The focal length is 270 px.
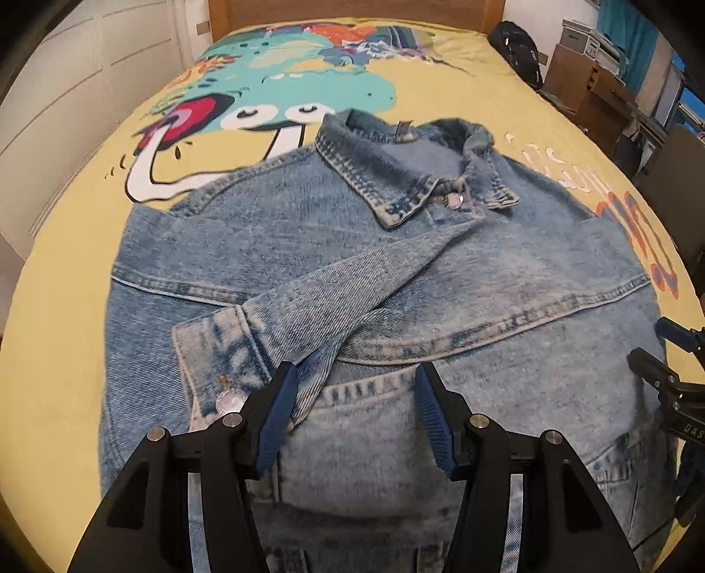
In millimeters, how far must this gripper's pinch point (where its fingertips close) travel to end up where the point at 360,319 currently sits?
25

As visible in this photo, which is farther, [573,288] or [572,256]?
[572,256]

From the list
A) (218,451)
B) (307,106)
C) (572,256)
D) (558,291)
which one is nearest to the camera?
(218,451)

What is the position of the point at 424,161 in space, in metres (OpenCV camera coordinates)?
(0.067, -0.128, 0.229)

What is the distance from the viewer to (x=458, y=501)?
0.100 metres

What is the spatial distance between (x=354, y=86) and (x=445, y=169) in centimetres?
31.6

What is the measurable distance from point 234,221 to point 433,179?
6.03 inches

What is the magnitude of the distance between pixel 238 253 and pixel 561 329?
0.714ft

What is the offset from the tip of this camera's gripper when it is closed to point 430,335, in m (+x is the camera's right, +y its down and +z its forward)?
(0.040, -0.015, 0.006)

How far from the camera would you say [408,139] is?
10.09 inches

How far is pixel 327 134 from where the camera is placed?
0.743ft

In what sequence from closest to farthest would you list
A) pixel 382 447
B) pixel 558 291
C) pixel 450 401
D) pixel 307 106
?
pixel 450 401 → pixel 382 447 → pixel 558 291 → pixel 307 106

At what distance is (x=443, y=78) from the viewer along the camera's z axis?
0.481 meters

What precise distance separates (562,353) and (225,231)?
24.1 centimetres

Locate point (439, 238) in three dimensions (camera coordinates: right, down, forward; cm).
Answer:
(5.5, -3.7, 16.3)

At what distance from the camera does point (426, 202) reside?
19.5cm

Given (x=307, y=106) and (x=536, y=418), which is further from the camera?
(x=307, y=106)

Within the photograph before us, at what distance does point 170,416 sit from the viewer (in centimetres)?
11.2

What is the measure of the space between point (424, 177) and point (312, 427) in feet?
0.607

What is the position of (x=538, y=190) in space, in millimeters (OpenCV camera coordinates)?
(211, -122, 241)

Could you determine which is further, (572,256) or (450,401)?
(572,256)

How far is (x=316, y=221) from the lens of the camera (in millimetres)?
185

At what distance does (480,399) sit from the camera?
123 millimetres

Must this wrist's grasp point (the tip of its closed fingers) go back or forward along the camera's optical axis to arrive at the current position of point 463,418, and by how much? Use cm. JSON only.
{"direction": "back", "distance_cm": 5.3}

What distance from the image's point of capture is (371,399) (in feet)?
0.402

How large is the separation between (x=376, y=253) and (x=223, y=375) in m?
0.105

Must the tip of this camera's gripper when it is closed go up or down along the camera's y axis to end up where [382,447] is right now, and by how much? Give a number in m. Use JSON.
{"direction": "down", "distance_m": 0.035}
